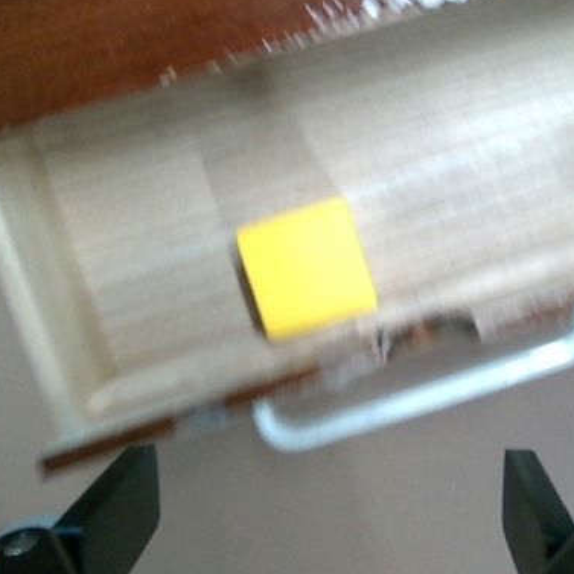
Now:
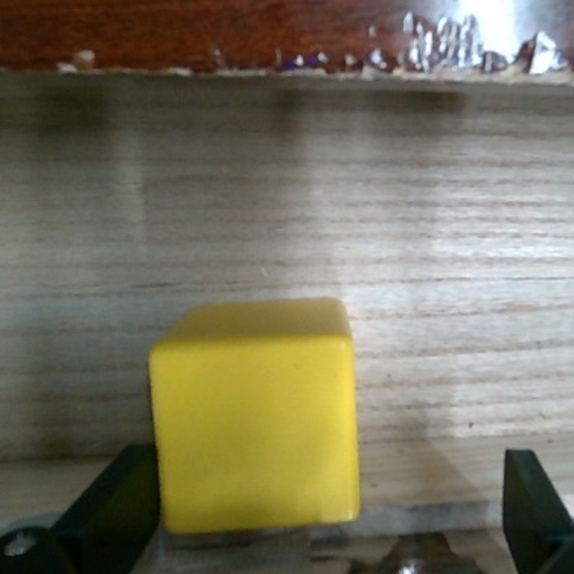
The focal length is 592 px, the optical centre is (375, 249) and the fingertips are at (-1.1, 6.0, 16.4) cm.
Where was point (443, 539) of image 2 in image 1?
[440, 310]
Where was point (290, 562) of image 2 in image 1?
[347, 338]
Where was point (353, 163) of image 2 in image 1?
[326, 113]
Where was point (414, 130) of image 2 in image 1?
[354, 80]
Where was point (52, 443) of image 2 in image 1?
[193, 336]
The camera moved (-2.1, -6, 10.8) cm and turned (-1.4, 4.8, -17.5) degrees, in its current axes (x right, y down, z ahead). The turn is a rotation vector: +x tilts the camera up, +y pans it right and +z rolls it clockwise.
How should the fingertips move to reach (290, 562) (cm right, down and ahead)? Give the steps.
Same point in image 1: (347, 338)
Lens distortion: small
Without the rotation = (347, 338) rotated by (1.4, -4.8, 17.5) degrees = (274, 304)
Shift in y = 304 - 562 = -258 px
Pixels from centre = 304 - 249 = 55 px
Depth = (focal length * move down - pixels from centre * move ahead) / shift = (592 * (-6) - 55 * 10.8) / (-258) = (-3552 - 594) / (-258) = -4146 / (-258) = 16.1 cm
Right of the camera = (x - centre x) * depth / focal length = (290 - 375) * 16.1 / 592 = -2.3 cm
Down from the camera = (y - centre y) * depth / focal length = (562 - 249) * 16.1 / 592 = 8.5 cm
Offset = (right, down, depth) - fingertips = (-2.3, 8.5, 16.1) - (-1.1, 6.0, 16.4) = (-1.2, 2.5, -0.3) cm
Would closing now pinch that exact spot? no
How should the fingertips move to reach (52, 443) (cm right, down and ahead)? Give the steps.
Same point in image 1: (193, 336)
Lens distortion: small
Without the rotation = (193, 336) rotated by (1.4, -4.8, 17.5) degrees = (122, 256)
Shift in y = 256 - 443 = -187 px
Pixels from centre = 256 - 249 = 7 px
Depth = (focal length * move down - pixels from centre * move ahead) / shift = (592 * (-6) - 7 * 10.8) / (-187) = (-3552 - 75.6) / (-187) = -3627.6 / (-187) = 19.4 cm
Right of the camera: about -10.7 cm
Down from the camera: about 6.5 cm
Offset = (right, down, depth) - fingertips = (-10.7, 6.5, 19.4) - (-1.1, 6.0, 16.4) = (-9.6, 0.5, 3.0) cm
Would closing now pinch that exact spot? no
